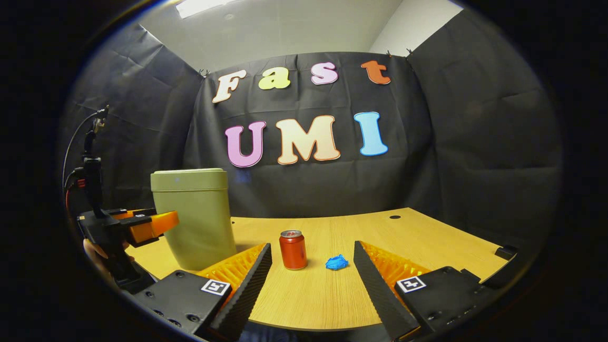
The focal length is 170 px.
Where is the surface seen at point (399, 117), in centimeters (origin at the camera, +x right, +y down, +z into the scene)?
(55.9, -37.2, 87.5)

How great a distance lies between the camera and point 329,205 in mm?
877

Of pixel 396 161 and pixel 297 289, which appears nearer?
pixel 297 289

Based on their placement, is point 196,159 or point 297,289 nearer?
point 297,289

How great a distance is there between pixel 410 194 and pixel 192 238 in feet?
3.24

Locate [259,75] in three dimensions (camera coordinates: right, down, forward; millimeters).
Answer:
(-336, -822, 1096)

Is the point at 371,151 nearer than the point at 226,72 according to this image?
Yes

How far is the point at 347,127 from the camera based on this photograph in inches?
35.81

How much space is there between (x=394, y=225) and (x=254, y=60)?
1.64 meters

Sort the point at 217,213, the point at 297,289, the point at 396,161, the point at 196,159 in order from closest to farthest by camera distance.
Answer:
1. the point at 297,289
2. the point at 217,213
3. the point at 396,161
4. the point at 196,159

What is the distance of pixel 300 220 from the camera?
0.82m

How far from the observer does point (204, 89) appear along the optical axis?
111.2 centimetres

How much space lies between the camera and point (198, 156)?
1.06 meters

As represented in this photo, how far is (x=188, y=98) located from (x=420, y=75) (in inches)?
67.54

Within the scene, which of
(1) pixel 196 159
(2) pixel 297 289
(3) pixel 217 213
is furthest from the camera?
(1) pixel 196 159

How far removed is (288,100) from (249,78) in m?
0.44

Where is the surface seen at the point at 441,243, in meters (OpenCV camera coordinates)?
(0.387, 0.223, 0.330)

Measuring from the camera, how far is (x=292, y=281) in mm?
281

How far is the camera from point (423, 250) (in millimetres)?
326

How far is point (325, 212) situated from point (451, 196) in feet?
2.43

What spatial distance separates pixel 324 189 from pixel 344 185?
10.7cm

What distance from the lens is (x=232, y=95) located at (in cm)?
108.8

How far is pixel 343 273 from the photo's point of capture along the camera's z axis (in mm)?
303
